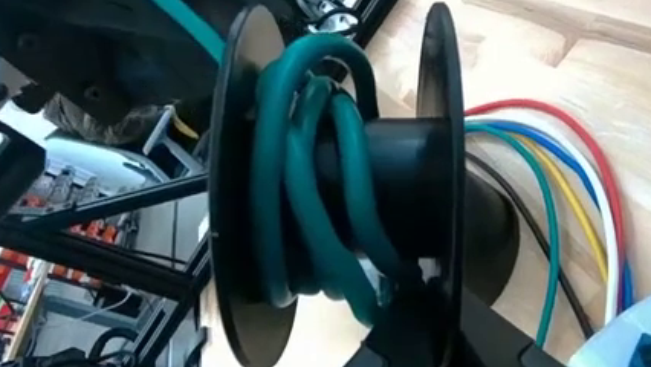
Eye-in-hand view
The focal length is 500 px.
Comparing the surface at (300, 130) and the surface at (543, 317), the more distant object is the surface at (543, 317).
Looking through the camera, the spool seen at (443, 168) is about 3.9 in away.
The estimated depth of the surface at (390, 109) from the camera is 19.8 in.
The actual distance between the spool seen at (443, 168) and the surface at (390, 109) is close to 16.2 in.
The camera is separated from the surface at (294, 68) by 4.1 in.
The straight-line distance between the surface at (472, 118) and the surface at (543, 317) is 7.0 in.
